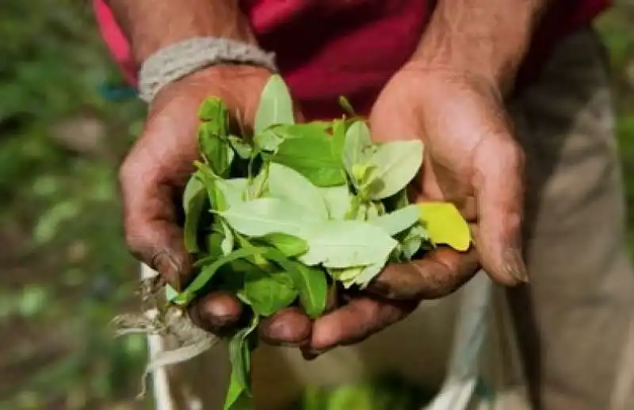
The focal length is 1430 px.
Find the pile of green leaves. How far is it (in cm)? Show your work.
Pixel: (298, 214)
Edges: (169, 288), (422, 159)
Size in pixels = √((422 − 169)² + (288 − 159)²) = 284 px
Real size ≈ 13.5 cm
Depth = focal length × real size ÷ size in pixels = 1430 × 13.5 ÷ 284 = 68.0 cm
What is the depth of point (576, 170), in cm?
91.5
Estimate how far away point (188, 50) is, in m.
0.753
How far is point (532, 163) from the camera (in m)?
0.915
